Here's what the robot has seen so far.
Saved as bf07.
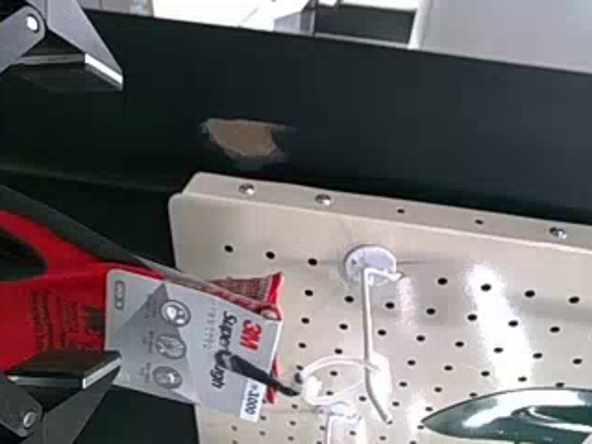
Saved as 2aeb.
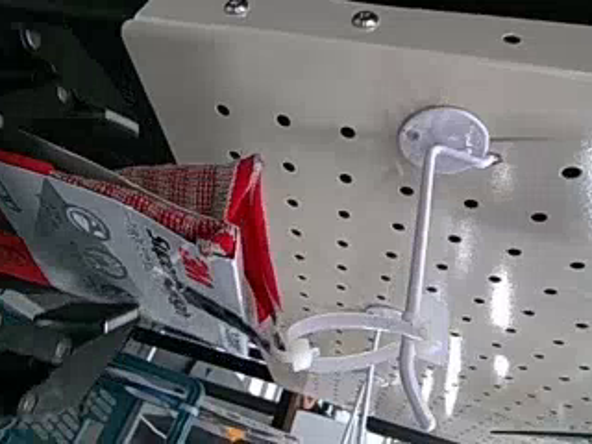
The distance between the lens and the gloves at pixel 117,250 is 4.9 inches.
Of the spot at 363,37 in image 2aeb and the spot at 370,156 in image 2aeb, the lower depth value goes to the spot at 363,37 in image 2aeb.
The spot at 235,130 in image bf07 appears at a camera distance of 11.4 inches.
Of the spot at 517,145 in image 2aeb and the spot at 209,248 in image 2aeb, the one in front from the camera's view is the spot at 209,248 in image 2aeb.
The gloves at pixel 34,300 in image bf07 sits 8.0 inches from the camera.
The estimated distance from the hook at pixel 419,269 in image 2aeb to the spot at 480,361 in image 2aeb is 9.4 inches.
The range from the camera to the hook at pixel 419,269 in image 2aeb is 5.0 inches.
